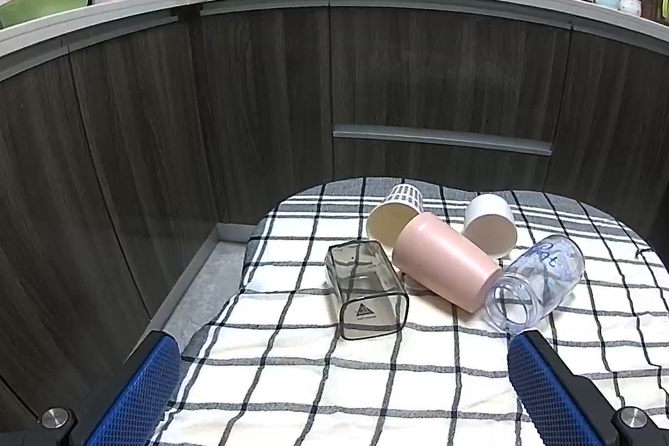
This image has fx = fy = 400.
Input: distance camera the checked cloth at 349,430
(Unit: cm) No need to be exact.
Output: 29
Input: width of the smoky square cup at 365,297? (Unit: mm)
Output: 67
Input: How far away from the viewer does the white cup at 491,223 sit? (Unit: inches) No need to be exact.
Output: 18
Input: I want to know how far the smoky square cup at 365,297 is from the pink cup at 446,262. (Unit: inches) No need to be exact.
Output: 4
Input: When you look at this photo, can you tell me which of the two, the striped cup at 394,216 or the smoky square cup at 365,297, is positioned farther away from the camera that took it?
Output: striped cup
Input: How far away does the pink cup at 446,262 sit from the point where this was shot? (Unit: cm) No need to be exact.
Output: 40
